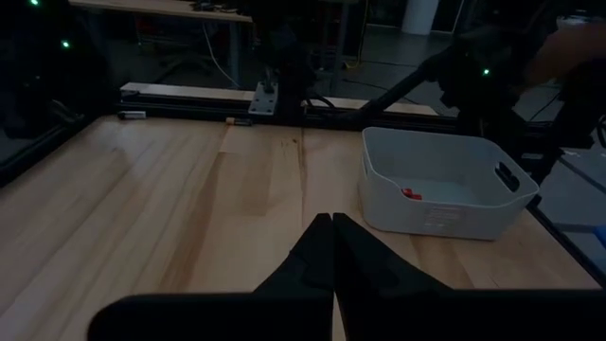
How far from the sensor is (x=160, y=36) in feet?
10.983

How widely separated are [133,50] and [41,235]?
390.1 centimetres

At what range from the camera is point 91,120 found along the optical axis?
1.827ft

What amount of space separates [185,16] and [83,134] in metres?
2.180

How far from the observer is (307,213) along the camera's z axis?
1.315 feet

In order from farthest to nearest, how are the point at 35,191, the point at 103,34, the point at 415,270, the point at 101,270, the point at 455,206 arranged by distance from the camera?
the point at 103,34, the point at 35,191, the point at 455,206, the point at 101,270, the point at 415,270

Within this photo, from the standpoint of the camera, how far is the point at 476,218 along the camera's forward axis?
1.203 feet

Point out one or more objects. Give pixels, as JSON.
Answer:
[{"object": "red battery", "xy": [409, 193]}]

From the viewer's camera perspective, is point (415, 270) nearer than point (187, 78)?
Yes

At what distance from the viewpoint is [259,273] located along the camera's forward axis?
31.7 cm

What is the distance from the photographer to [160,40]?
3.367 metres

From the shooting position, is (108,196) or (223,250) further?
(108,196)

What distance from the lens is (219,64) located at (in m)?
3.008

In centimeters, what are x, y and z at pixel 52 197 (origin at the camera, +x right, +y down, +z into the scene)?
(-31.9, 3.1, 38.3)

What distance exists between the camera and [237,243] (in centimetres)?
34.6

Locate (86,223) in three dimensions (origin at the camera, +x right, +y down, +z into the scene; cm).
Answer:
(-25.4, 5.8, 35.3)

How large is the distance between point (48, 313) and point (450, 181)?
516 millimetres

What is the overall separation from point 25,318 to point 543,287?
504 millimetres
